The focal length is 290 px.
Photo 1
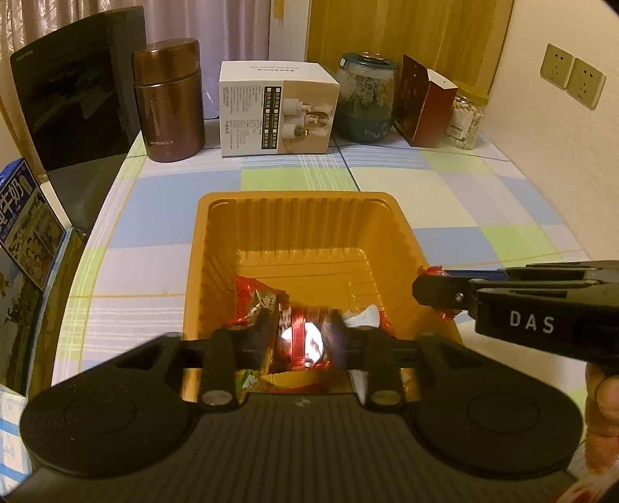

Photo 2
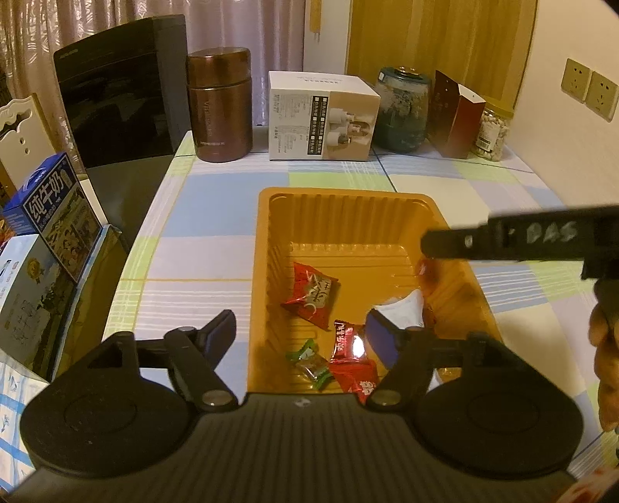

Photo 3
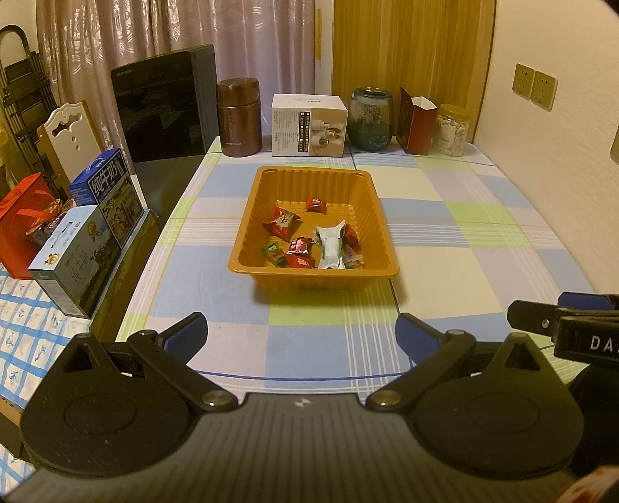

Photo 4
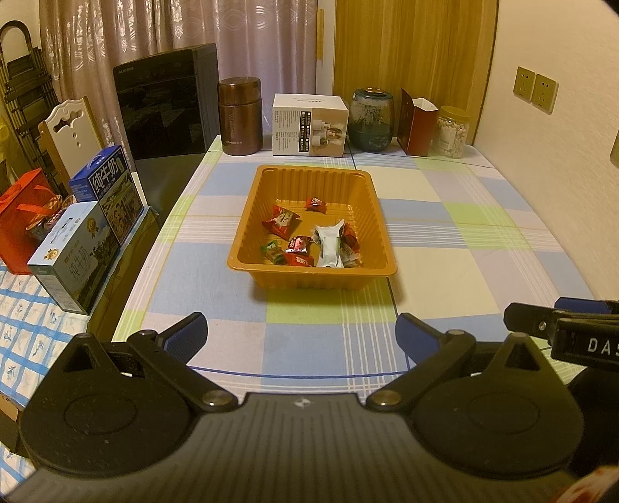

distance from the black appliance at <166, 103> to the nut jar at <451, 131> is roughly 88 centimeters
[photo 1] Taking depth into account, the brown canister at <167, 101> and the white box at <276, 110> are 17 centimeters apart.
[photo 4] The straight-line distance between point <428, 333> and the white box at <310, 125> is 64 centimeters.
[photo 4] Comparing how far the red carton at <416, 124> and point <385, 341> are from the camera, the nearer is point <385, 341>.
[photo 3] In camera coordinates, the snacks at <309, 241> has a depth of 46 centimeters.
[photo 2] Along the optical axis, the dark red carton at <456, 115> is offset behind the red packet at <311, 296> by 20 centimeters.
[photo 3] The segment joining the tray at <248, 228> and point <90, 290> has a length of 59 centimeters.
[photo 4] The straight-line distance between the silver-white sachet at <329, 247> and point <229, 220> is 20 centimeters.
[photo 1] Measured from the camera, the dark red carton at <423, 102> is 45 centimeters away.
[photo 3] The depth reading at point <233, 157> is 70 centimeters.
